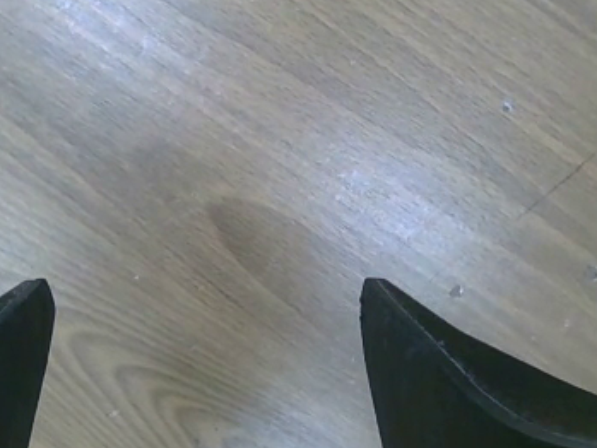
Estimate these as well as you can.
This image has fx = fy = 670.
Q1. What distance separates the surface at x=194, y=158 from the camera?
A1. About 23.8 centimetres.

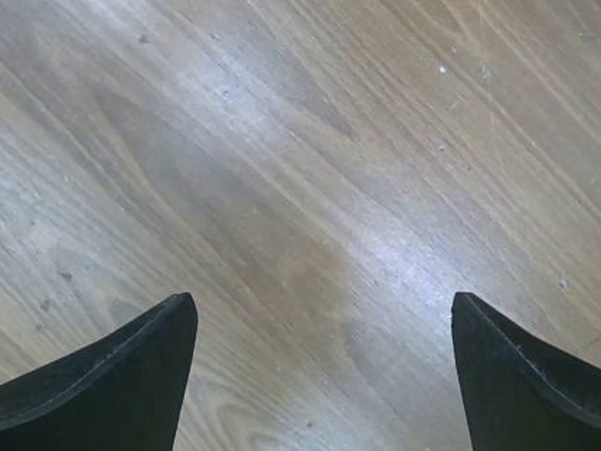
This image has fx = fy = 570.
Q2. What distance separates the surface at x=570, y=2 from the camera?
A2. About 27.0 centimetres.

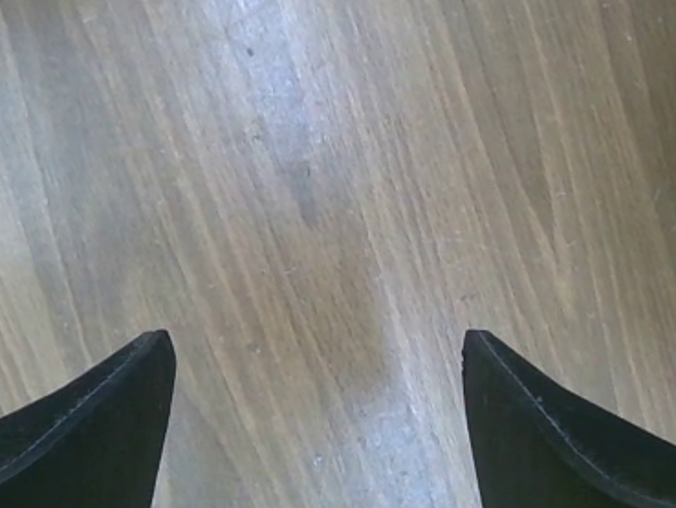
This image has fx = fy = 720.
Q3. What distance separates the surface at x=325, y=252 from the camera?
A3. About 25.0 centimetres.

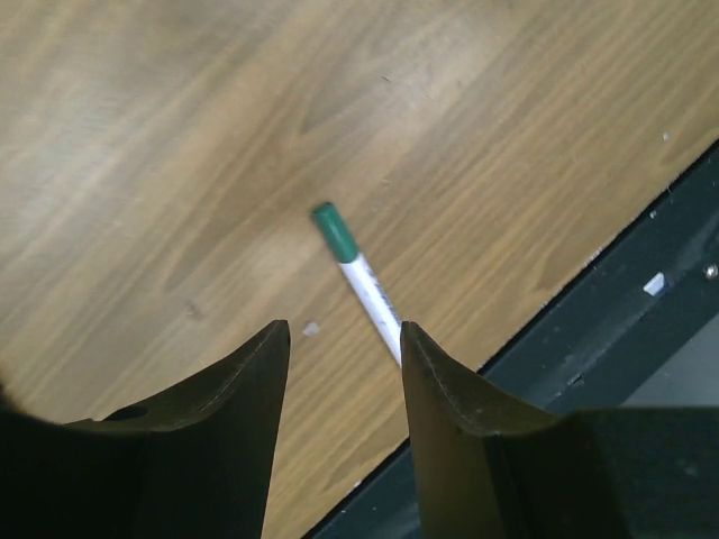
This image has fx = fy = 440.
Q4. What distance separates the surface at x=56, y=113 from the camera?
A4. About 17.0 centimetres.

